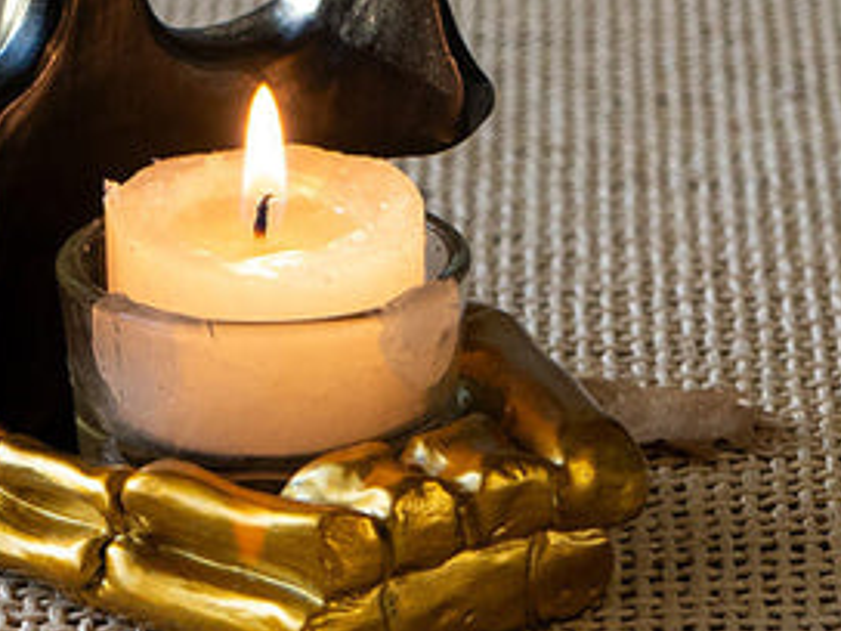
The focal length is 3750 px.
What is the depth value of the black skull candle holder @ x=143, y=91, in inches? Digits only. 20.0
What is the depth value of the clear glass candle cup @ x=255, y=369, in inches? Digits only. 18.2
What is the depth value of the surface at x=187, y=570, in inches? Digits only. 18.2
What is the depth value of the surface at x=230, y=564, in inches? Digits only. 18.0
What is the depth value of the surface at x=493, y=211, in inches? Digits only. 24.0
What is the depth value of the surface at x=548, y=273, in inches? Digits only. 22.9
